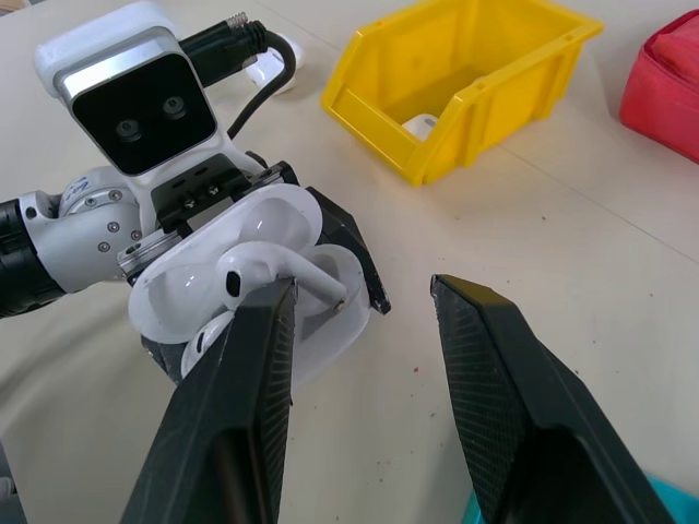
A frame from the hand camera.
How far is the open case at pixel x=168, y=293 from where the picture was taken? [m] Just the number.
0.110
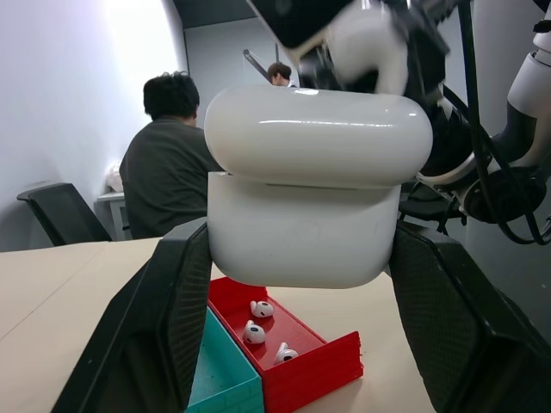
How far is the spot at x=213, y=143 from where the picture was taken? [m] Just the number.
0.077
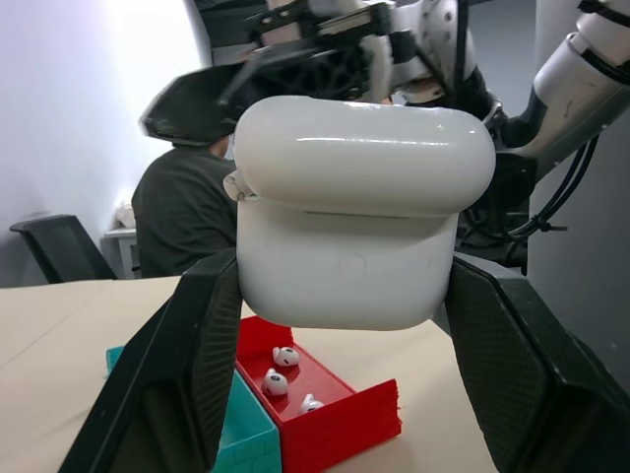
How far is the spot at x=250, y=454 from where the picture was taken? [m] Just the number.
0.188
